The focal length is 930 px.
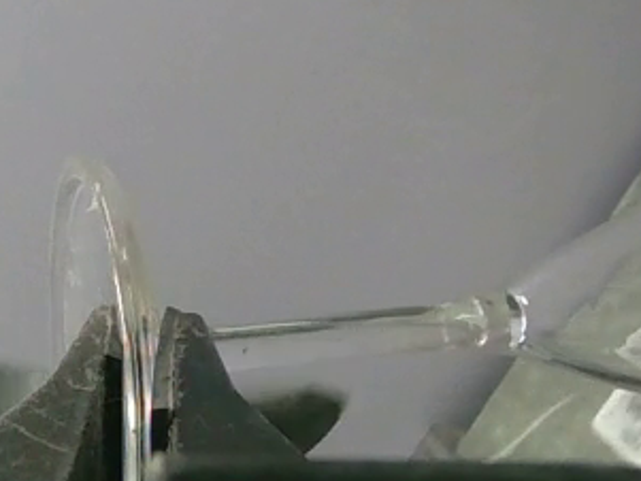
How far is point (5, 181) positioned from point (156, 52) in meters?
0.128

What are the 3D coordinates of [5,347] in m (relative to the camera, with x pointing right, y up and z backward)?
(-0.217, -0.074, -0.615)

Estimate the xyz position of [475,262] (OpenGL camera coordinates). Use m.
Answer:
(0.114, -0.016, -0.720)

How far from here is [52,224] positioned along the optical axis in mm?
588

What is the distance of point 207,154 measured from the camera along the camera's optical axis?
0.612 meters

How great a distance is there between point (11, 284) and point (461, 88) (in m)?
0.336

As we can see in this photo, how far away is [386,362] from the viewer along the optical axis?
73.9 centimetres

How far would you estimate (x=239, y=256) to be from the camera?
65.1 cm

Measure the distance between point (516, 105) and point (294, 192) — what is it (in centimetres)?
17.0

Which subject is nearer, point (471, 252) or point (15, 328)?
point (15, 328)

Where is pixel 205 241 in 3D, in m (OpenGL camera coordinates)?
(-0.081, -0.001, -0.637)

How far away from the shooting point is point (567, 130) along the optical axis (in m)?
0.699

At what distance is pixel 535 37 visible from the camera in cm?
66.0

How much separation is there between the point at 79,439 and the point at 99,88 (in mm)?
509

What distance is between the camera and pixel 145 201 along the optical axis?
0.610 m

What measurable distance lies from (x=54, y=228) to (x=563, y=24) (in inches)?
14.80

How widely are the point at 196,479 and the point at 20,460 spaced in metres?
0.052

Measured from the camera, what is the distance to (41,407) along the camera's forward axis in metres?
0.096

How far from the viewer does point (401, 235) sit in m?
0.689
